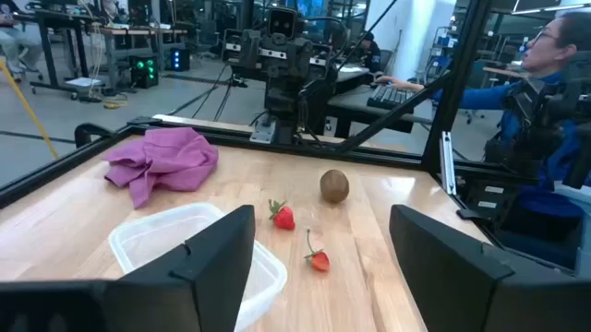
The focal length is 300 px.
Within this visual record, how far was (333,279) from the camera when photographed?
0.36 meters

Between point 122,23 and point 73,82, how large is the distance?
46.63 inches

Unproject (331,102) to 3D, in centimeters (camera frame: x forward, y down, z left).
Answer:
(107.2, -23.7, -11.9)

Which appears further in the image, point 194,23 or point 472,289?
point 194,23

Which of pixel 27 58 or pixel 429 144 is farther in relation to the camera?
pixel 27 58

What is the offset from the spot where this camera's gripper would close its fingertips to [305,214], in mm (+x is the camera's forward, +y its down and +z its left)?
(378, 55, -2)

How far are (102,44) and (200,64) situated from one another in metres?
1.74

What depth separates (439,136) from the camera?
0.70 metres

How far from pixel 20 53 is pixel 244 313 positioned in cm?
535.6

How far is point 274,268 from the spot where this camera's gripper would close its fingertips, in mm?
202

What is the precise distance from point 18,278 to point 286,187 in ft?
1.24

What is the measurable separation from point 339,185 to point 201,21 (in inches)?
217.96

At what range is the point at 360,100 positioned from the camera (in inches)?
44.28

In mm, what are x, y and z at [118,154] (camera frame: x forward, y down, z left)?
(533, -26, 322)

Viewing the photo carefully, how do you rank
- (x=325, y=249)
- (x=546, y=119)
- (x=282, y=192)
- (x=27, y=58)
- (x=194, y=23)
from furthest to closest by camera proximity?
(x=194, y=23)
(x=27, y=58)
(x=546, y=119)
(x=282, y=192)
(x=325, y=249)

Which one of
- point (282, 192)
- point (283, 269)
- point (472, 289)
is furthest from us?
point (282, 192)

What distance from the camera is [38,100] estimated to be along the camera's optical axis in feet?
11.66

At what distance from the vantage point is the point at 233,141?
0.71 metres

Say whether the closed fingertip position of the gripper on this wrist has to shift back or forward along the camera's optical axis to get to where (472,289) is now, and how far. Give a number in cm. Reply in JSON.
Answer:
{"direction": "back", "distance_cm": 4.5}

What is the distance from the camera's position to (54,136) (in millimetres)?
2687

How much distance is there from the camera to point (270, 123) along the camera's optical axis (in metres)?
0.80

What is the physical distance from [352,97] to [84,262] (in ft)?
3.37

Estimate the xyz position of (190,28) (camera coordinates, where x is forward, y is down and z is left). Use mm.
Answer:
(5092, -2416, 1840)

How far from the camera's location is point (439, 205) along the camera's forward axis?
1.895ft

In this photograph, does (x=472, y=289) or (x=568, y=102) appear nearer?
(x=472, y=289)

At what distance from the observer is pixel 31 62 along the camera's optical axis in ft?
12.99

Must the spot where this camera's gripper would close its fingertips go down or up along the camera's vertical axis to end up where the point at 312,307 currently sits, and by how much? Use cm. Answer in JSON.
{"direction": "down", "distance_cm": 13.0}
